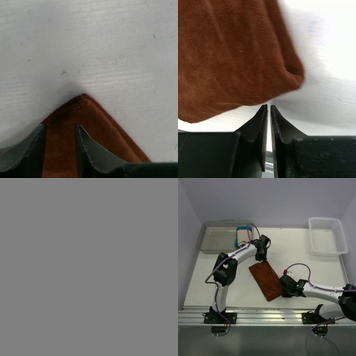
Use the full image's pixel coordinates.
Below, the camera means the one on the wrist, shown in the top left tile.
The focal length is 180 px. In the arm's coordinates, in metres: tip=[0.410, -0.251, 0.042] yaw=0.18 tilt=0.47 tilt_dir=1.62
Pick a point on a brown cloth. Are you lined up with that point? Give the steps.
Brown cloth: at (58, 169)
Where the gripper would land: (60, 112)
Gap right in the picture ~ -0.002 m
Gap up in the picture ~ -0.068 m
Picture right, in the arm's axes = (cos(yaw), sin(yaw)) = (cos(0.18), sin(0.18)) = (0.984, 0.179)
Picture up, in the arm's axes = (-sin(yaw), cos(yaw)) = (-0.179, 0.984)
Move = gap right * picture right + gap up * picture up = -0.002 * (0.984, 0.179) + (-0.068) * (-0.179, 0.984) = (0.010, -0.067) m
Goal = tip + move = (0.410, -0.251) + (0.010, -0.067) = (0.420, -0.318) m
Distance to move = sqrt(0.010**2 + (-0.067)**2) = 0.068 m
Lined up (within 0.02 m)? 0.068 >= 0.02, so no
